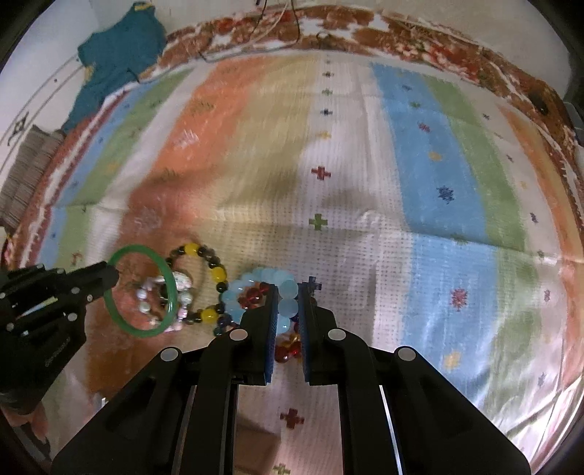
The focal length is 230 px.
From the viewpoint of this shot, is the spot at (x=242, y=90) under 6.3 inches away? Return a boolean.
False

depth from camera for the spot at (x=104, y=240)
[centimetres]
21.3

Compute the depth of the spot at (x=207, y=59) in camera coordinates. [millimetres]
390

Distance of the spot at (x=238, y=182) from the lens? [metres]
0.227

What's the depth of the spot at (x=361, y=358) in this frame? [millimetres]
63

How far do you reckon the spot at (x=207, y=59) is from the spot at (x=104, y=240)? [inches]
18.7

